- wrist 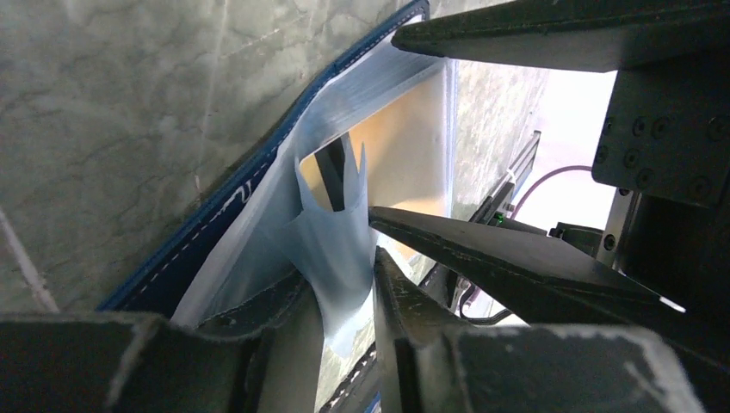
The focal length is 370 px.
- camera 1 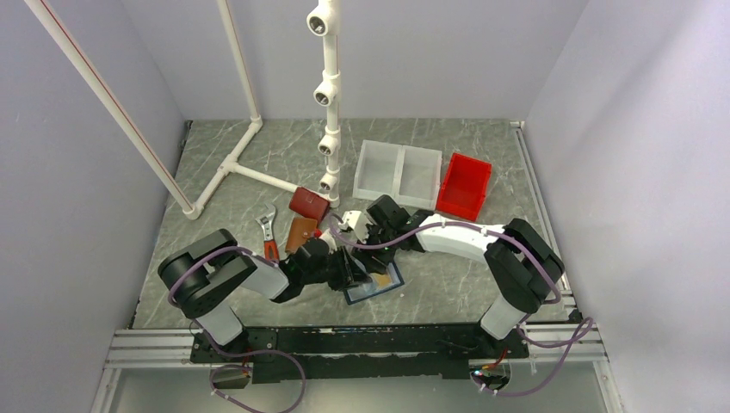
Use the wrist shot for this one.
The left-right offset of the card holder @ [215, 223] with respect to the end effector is 0.034 m left.
